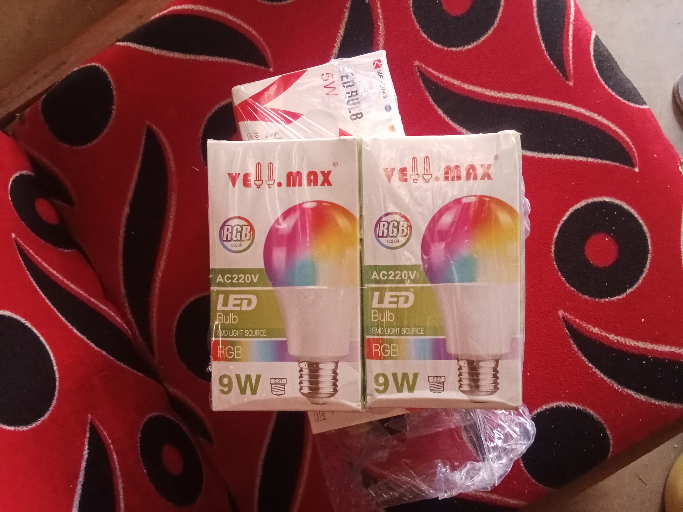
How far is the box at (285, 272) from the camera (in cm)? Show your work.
Edge pixels: (283, 140), (286, 411)
True span ≈ 12.9 cm
Span in the image = √((286 − 283)² + (411 − 140)²) = 271 px
Focal length ≈ 550 px
Distance from the camera = focal length × true span ÷ span in the image = 550 × 12.9 ÷ 271 = 26.2 cm
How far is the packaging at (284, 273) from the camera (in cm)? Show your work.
Edge pixels: (281, 141), (286, 411)
True span ≈ 12.8 cm
Span in the image = √((286 − 281)² + (411 − 141)²) = 270 px
Distance from the camera = focal length × true span ÷ span in the image = 550 × 12.8 ÷ 270 = 26.1 cm
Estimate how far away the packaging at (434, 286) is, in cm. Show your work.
Edge pixels: (443, 136), (443, 407)
True span ≈ 12.7 cm
Span in the image = 407 − 136 = 271 px
Distance from the camera = focal length × true span ÷ span in the image = 550 × 12.7 ÷ 271 = 25.8 cm
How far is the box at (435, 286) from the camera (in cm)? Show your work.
Edge pixels: (444, 136), (444, 407)
True span ≈ 12.7 cm
Span in the image = 407 − 136 = 271 px
Distance from the camera = focal length × true span ÷ span in the image = 550 × 12.7 ÷ 271 = 25.8 cm
